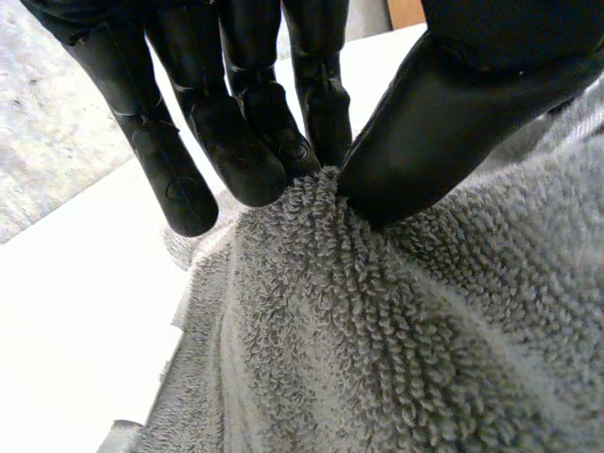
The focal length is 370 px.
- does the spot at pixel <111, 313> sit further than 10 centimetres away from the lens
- yes
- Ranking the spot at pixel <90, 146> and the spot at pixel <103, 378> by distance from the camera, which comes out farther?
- the spot at pixel <90, 146>
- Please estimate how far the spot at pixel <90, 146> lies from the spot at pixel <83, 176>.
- roughly 5.1 centimetres
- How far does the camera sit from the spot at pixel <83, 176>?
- roughly 60.1 centimetres
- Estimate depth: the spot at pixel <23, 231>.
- roughly 54.8 centimetres
